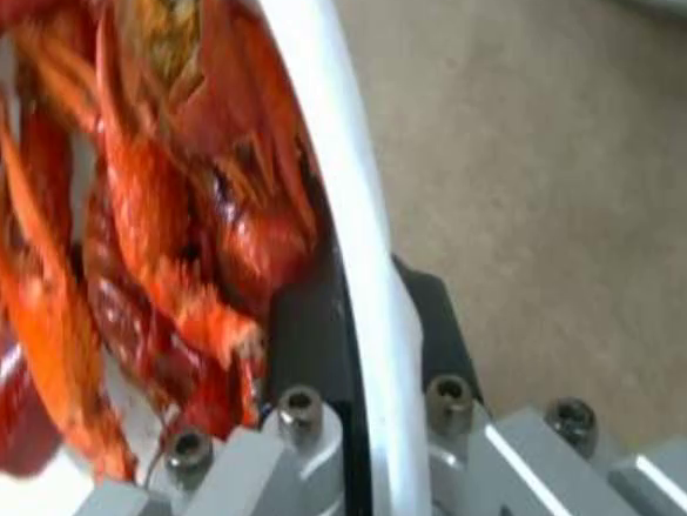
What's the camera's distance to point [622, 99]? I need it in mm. roughly 842 millimeters
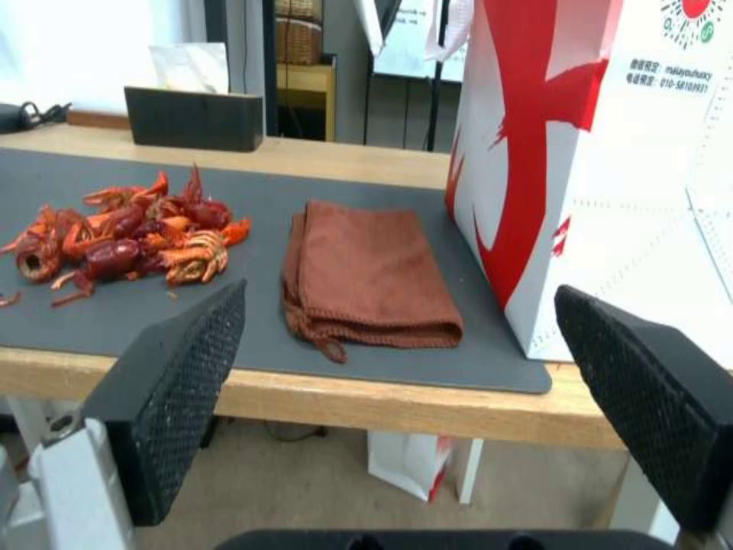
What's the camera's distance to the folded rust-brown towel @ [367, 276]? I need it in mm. roughly 336 millimeters
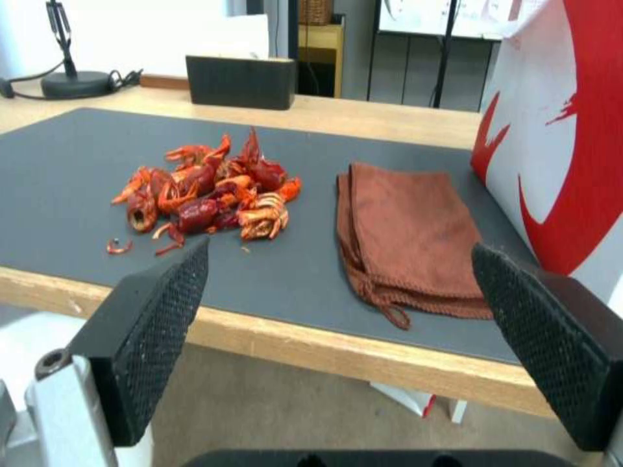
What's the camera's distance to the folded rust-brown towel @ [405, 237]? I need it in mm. roughly 320 millimeters
